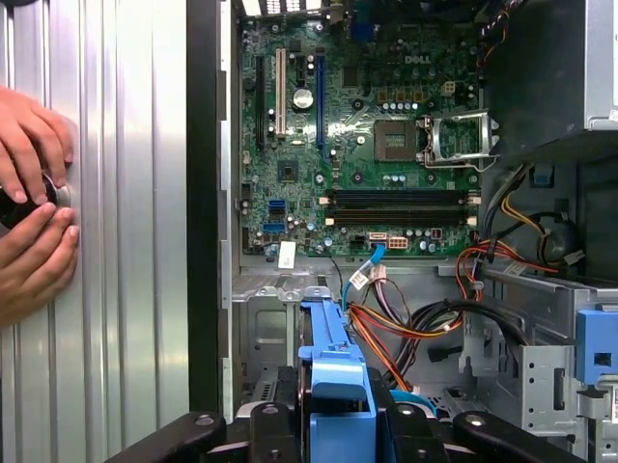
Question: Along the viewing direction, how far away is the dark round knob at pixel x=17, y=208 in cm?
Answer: 36.6

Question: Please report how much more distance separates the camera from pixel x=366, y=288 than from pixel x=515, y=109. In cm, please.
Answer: 6.8

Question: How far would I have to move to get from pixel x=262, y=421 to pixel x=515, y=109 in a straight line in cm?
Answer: 34.4

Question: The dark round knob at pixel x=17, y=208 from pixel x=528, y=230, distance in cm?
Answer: 51.5

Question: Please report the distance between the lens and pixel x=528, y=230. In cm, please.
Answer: 40.0

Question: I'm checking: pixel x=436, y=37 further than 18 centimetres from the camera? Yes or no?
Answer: Yes.

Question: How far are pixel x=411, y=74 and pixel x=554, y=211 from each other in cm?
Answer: 20.8

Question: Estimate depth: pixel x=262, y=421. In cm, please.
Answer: 10.2

